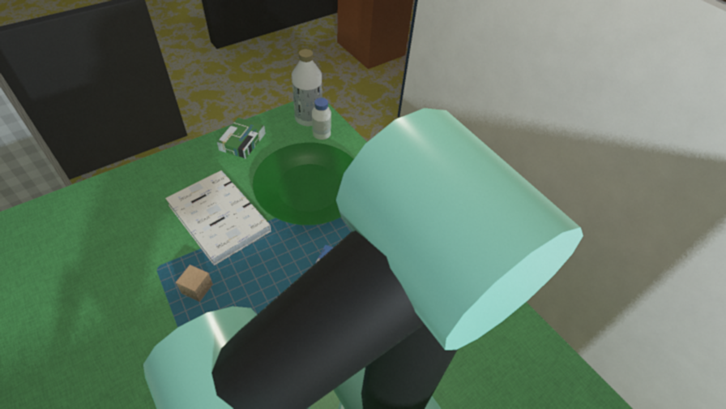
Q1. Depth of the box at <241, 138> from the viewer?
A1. approx. 103.7 cm

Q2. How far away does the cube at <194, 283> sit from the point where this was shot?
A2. approx. 78.7 cm

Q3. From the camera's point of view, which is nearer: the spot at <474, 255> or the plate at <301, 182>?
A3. the spot at <474, 255>

